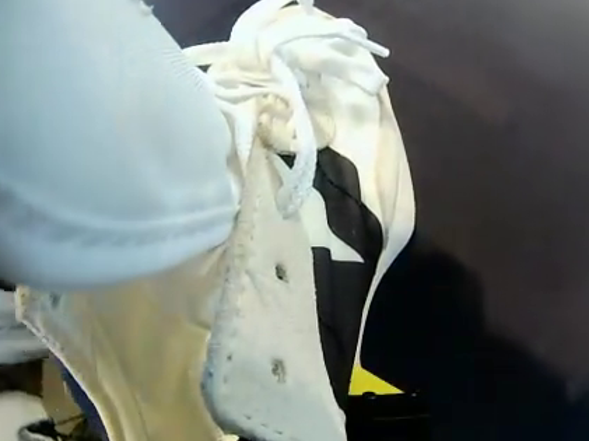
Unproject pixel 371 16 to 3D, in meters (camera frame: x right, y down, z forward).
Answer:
(0.063, -0.198, 0.225)

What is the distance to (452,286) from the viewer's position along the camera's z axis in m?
0.16

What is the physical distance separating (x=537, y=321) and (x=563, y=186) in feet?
0.33

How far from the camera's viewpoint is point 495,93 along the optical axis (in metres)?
0.17

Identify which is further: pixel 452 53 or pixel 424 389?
pixel 452 53

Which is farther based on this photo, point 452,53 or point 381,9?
point 381,9

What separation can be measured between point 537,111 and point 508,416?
233 mm

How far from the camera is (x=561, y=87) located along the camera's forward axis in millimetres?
154

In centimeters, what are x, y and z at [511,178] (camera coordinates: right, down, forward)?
(14.6, -3.4, 16.1)

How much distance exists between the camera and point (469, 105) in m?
0.18

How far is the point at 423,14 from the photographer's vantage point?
0.21 m

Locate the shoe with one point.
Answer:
(277,332)

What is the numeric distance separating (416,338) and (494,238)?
84mm

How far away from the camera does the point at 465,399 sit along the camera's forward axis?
14.4 cm

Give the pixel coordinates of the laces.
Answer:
(288, 91)

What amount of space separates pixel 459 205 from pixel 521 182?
52 millimetres

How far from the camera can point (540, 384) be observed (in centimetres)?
12.5

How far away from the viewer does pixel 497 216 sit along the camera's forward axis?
0.528 feet
